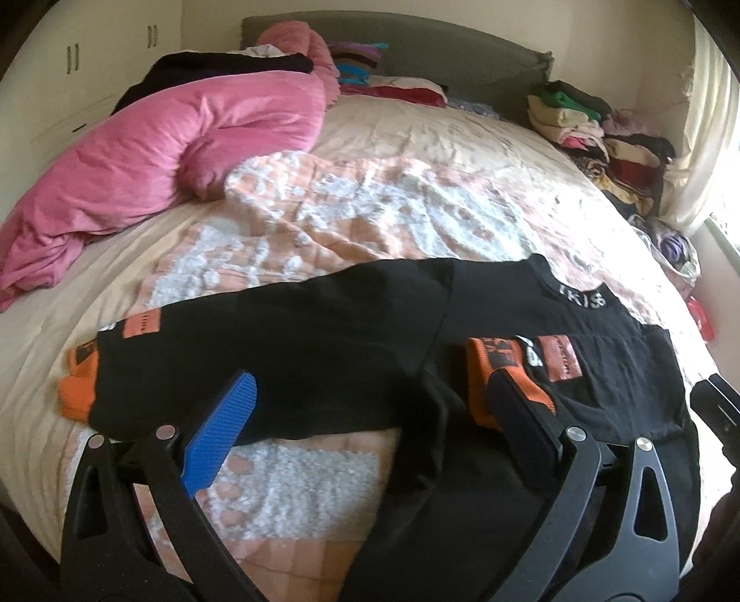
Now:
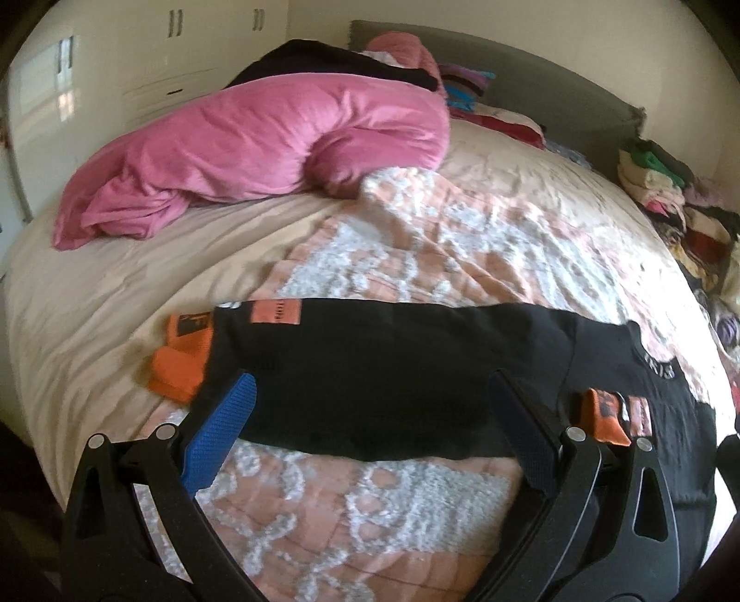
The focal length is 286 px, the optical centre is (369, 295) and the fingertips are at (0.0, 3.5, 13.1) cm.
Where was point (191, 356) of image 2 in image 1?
[86, 380]
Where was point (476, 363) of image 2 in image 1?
[316, 335]
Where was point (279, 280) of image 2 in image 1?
[146, 295]
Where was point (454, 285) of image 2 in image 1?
[305, 259]
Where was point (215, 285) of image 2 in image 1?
[101, 313]
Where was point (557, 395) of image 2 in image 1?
[426, 353]
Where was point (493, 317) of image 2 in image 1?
[341, 283]
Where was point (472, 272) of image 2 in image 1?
[327, 241]
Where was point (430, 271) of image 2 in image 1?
[280, 251]
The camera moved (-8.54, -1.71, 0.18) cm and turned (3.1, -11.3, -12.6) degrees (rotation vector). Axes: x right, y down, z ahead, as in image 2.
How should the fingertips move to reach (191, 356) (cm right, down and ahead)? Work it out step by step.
Match in image 1: (86, 380)
Lens distortion: too large to triangulate
Estimated depth ≈ 17.9 cm
Right of the camera ≈ -13.2 cm
Down from the camera ≈ 4.6 cm
Offset = (right, down, depth) - fingertips = (-13.2, 4.6, 17.9) - (0.0, 3.5, 13.1) = (-13.2, 1.1, 4.8) cm
Between the fingers? no
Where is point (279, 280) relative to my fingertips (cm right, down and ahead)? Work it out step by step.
Match in image 1: (146, 295)
Lens distortion: too large to triangulate
Estimated depth ≈ 25.9 cm
Right of the camera ≈ -8.5 cm
Down from the camera ≈ -1.4 cm
Offset = (right, down, depth) - fingertips = (-8.5, -1.4, 25.9) - (0.0, 3.5, 13.1) = (-8.5, -4.9, 12.8) cm
Between the fingers? no
